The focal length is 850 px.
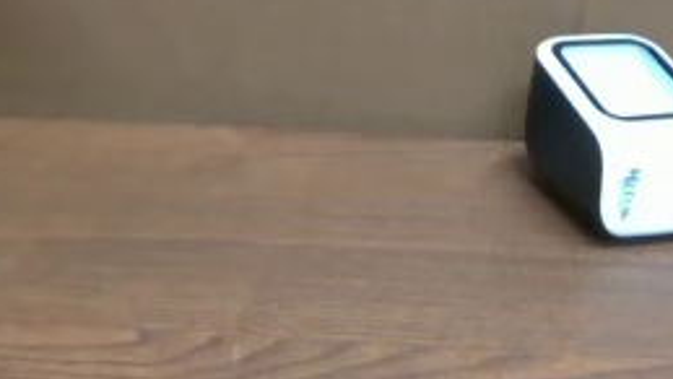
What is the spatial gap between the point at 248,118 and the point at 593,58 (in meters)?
0.247

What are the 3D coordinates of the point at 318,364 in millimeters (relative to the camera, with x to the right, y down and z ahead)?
(-9, 81, 385)

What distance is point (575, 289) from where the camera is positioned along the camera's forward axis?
0.456 meters

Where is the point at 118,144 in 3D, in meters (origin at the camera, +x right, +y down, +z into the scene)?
(-0.155, -0.032, 0.590)

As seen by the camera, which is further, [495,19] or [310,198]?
[495,19]

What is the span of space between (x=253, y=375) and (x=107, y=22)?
0.332 meters

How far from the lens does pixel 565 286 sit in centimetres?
45.8

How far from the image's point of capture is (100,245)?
46.8 centimetres

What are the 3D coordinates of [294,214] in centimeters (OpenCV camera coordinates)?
(-2.6, 1.5, 51.3)

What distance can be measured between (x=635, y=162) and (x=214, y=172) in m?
0.258

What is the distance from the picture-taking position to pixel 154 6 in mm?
600

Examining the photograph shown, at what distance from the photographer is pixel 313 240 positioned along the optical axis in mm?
486

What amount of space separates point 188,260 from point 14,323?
0.326 feet

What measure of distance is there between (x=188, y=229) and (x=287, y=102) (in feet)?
0.571

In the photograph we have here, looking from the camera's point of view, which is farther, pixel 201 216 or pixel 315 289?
pixel 201 216

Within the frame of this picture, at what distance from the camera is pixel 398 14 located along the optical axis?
601mm

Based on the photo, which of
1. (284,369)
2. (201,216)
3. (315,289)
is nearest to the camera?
(284,369)

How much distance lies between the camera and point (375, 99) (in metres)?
0.630

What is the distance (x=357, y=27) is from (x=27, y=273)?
11.50 inches

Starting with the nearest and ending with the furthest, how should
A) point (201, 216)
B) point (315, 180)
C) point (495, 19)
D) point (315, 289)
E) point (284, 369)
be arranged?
point (284, 369) → point (315, 289) → point (201, 216) → point (315, 180) → point (495, 19)

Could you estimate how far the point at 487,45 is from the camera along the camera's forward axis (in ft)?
2.003

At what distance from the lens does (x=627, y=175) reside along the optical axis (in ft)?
1.579

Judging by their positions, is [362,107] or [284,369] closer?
[284,369]
